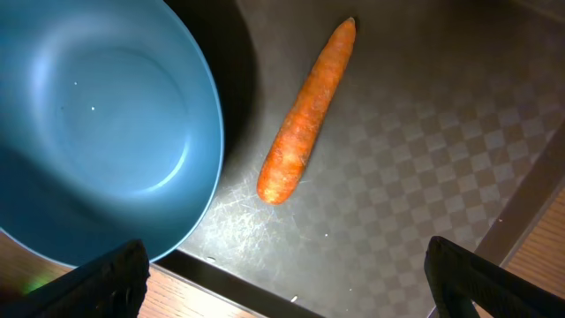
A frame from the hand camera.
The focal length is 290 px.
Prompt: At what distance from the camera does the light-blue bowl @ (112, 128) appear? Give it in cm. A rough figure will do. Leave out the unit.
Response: 23

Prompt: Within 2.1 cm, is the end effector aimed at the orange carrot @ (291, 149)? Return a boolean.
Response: true

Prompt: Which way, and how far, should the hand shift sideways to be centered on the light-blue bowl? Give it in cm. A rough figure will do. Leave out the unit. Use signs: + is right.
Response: -14

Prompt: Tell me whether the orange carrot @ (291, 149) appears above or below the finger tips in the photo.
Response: above

